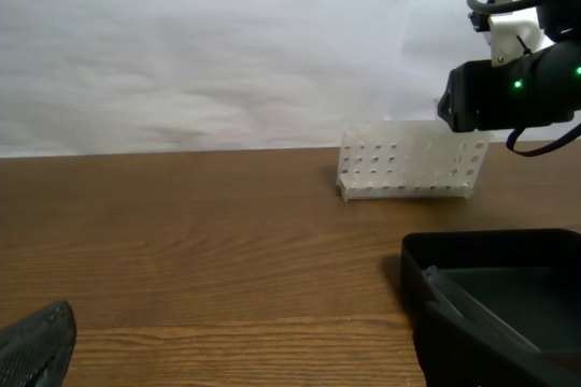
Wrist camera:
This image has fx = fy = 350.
The distance from the camera to the rack @ [406, 161] is 0.459 meters.
The distance between the camera and the tray @ [492, 290] comes out to 0.334 meters.
Along its longest axis, the rack @ [406, 161] measures 0.187 meters.
